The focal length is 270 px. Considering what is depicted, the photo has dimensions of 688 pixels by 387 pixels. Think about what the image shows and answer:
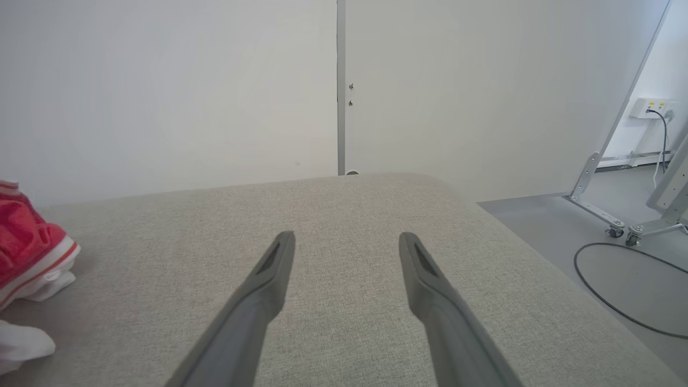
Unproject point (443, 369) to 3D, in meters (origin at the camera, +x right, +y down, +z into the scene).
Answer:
(0.025, 0.044, 0.066)

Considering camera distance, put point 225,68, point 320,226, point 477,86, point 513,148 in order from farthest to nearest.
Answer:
point 513,148, point 477,86, point 225,68, point 320,226

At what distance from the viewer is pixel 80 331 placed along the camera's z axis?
0.636 ft

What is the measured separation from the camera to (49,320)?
0.200 m

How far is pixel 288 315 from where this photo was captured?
0.707 feet

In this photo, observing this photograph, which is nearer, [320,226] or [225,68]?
[320,226]

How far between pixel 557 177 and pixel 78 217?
3.953 ft

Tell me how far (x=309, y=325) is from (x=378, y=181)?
0.924 ft

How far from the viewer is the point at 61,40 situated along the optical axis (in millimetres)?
413

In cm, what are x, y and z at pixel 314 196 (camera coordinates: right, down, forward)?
(-4.2, 0.6, 38.8)

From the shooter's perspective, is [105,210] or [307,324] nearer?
[307,324]

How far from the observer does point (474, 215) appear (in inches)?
14.47

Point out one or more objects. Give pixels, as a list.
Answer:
- white scrap (21, 343)

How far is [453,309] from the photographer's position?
73mm

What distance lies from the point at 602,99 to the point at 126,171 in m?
1.266

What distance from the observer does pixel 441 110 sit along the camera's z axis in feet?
2.290

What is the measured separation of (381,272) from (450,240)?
0.103 meters

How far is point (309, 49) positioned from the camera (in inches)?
20.85
